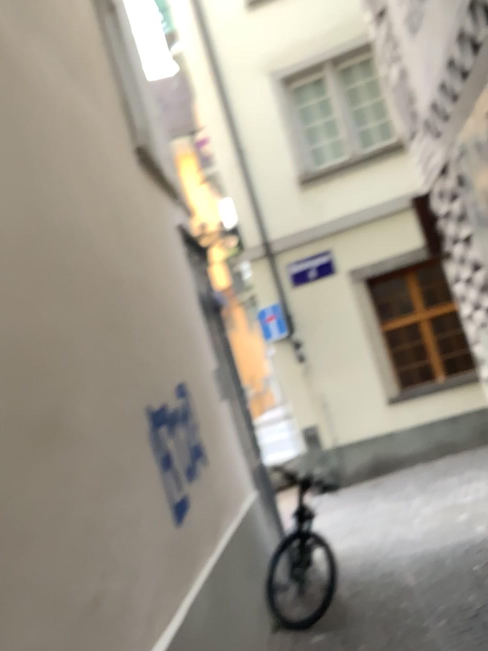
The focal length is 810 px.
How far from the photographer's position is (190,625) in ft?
11.1

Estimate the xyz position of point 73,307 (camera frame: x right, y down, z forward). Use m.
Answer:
(-0.67, -0.07, 3.21)

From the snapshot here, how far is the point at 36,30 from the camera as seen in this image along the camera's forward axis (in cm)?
427

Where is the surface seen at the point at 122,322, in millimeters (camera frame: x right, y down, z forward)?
(-603, -14, 4054)

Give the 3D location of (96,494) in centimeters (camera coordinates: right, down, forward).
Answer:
(-50, 58, 277)

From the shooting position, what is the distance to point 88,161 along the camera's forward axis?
4.51m

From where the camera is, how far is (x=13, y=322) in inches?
96.5

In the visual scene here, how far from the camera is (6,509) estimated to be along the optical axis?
198 cm

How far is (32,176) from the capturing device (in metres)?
3.17

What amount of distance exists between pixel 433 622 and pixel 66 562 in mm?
3136

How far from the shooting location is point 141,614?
2.88 metres

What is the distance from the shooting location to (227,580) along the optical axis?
466 cm

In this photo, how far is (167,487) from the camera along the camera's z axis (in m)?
4.08
